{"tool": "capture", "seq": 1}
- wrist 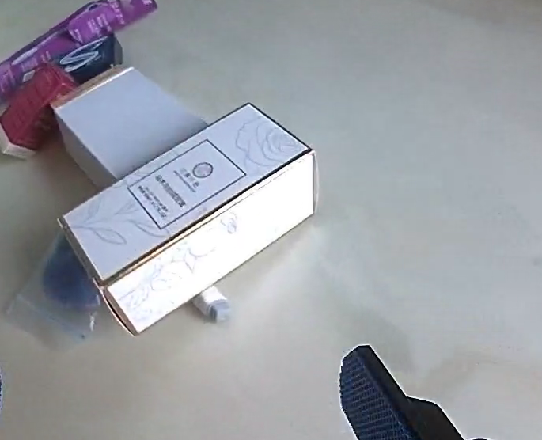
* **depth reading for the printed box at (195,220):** 20 centimetres
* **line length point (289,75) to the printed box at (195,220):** 16 centimetres
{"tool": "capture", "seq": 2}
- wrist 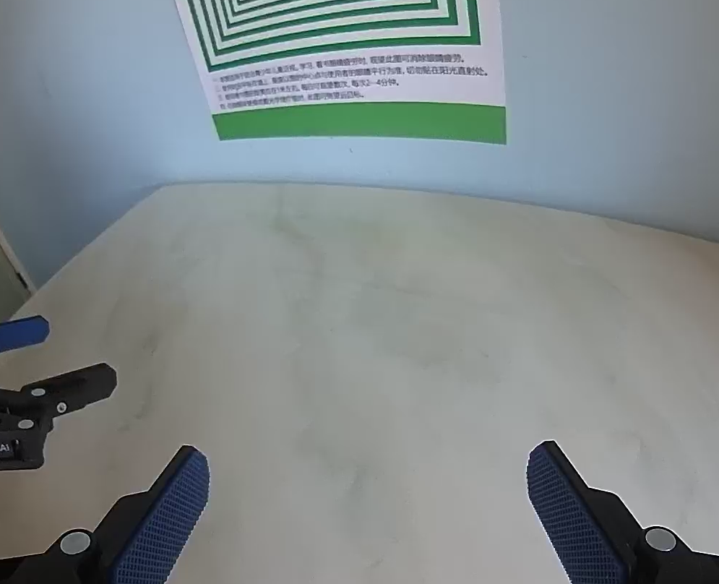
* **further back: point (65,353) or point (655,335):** point (65,353)
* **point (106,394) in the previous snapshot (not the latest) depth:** 23 centimetres
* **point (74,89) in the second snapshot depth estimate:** 81 centimetres
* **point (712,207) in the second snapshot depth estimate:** 41 centimetres
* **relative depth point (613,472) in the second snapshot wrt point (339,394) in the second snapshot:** -10 centimetres
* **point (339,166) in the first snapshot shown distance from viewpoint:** 27 centimetres
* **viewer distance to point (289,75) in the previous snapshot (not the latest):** 31 centimetres
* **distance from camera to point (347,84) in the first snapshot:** 30 centimetres
